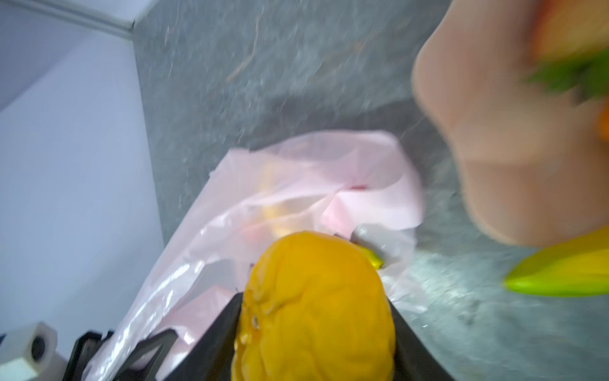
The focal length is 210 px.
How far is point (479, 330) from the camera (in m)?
0.198
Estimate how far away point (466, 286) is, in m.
0.199
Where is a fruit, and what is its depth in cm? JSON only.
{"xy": [313, 310], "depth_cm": 6.1}
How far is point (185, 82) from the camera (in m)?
0.444
